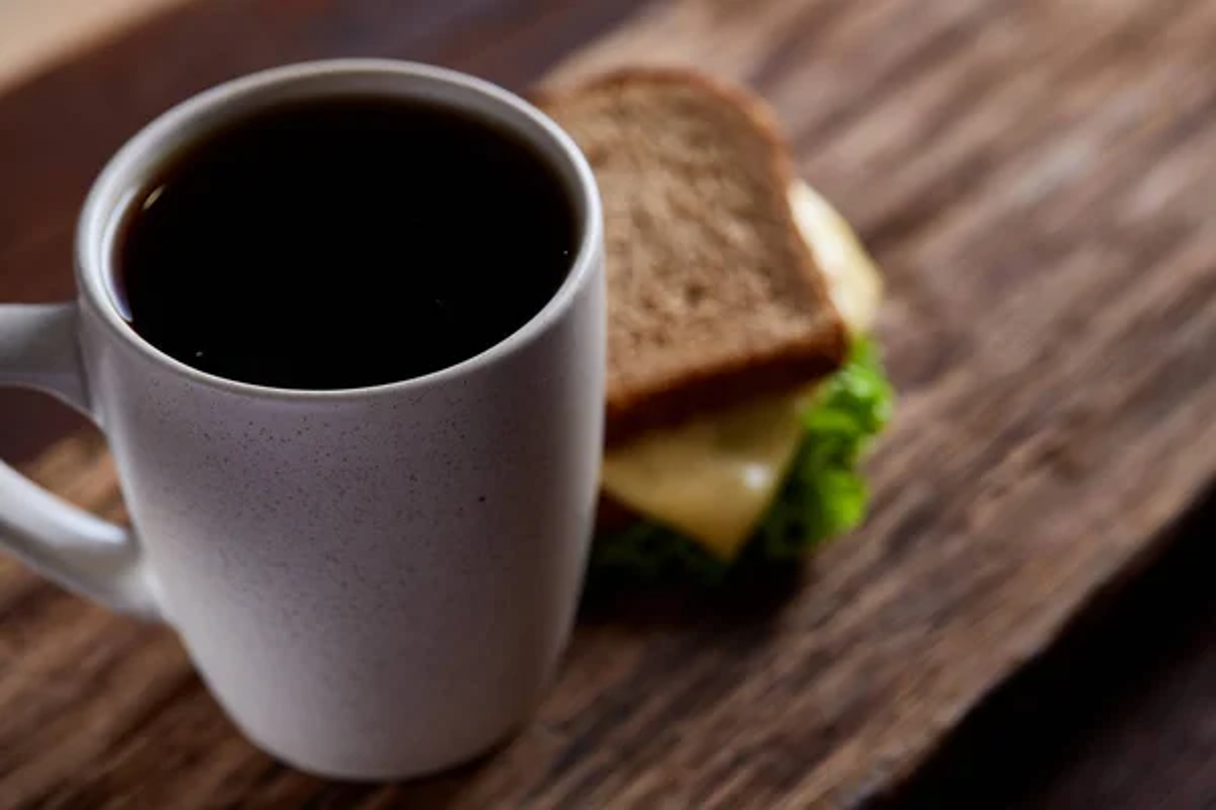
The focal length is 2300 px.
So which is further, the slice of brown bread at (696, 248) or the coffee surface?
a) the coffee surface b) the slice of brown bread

b)

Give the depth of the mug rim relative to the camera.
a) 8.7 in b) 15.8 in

b)

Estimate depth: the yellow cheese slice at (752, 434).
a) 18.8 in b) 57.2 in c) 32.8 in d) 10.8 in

a)

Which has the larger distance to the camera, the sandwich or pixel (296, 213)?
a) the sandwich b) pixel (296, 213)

a)

